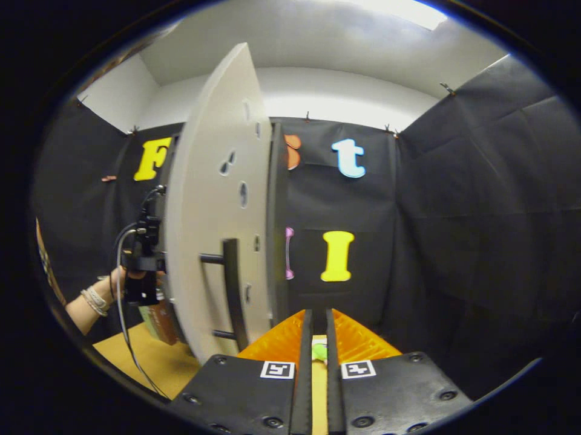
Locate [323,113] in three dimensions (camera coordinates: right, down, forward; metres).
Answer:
(0.193, -0.782, 1.100)

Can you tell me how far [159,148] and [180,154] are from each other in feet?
3.73

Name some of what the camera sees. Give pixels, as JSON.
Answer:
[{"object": "open door", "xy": [218, 205]}]

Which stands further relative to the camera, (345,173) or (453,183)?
(345,173)

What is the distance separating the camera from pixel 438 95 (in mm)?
1245

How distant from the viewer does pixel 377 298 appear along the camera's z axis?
94.0 centimetres

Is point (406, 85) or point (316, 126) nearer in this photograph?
point (316, 126)

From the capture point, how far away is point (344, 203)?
3.188 ft

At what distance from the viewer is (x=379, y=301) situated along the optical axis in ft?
3.08

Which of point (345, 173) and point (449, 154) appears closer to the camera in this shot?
point (449, 154)

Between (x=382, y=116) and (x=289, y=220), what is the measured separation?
109.1cm

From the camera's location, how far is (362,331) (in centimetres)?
9.4

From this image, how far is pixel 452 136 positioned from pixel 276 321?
100.3 centimetres

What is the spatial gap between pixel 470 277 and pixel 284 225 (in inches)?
28.98

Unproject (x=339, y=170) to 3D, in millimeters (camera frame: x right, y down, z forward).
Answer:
(256, -287, 992)

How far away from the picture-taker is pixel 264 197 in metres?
0.46

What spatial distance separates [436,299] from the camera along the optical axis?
0.60m

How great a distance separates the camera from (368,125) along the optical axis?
3.572 ft
